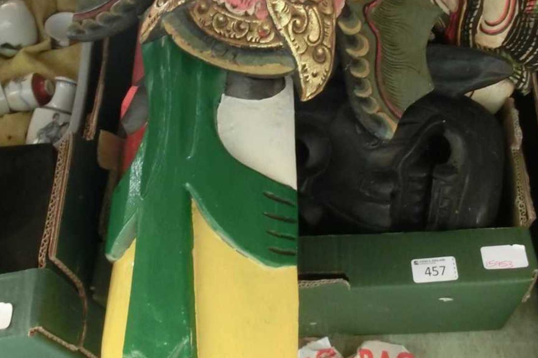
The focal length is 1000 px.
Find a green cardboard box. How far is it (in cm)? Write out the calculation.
Position in the image: (417, 293)
Edge pixels: (301, 315), (528, 230)
Span in pixels = √((528 - 301)² + (315 - 230)²) = 242 px
Real span ≈ 27.9 cm
Depth = focal length · real span / span in pixels = 1000 · 27.9 / 242 = 115.3 cm
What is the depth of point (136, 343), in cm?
88.2
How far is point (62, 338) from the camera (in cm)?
107.8
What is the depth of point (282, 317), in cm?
95.9
